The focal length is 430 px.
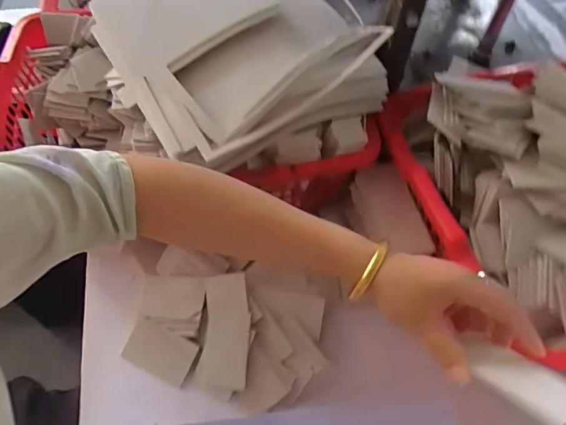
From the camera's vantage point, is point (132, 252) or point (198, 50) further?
point (132, 252)

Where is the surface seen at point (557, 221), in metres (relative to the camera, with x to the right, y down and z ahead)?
(0.316, 0.010, 0.497)

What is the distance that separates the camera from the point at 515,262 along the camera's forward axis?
478mm

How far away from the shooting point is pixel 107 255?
1.918 ft

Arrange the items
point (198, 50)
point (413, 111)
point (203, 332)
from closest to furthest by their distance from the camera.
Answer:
point (198, 50), point (203, 332), point (413, 111)

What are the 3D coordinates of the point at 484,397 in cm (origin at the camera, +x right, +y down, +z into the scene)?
(22.4, 20.5, 47.9)

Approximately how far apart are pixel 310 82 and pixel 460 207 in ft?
0.857

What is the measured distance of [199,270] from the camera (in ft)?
1.837

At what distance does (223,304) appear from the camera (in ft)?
1.754

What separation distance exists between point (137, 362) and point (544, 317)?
0.470 m

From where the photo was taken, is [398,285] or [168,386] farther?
[168,386]

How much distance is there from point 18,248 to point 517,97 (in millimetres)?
559

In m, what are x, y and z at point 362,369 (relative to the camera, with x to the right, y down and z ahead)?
(0.094, 0.185, 0.511)

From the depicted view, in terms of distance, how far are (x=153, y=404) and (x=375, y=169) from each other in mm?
421

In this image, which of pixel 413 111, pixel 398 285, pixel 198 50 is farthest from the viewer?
pixel 413 111

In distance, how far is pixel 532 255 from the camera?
1.574ft

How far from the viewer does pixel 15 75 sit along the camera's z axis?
1.918 ft

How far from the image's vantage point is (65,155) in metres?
0.325

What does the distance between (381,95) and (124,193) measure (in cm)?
34.6

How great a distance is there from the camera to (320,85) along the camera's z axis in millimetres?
475

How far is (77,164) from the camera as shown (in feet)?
1.073

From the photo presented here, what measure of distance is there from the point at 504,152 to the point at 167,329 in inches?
18.11

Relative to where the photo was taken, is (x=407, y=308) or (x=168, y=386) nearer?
(x=407, y=308)
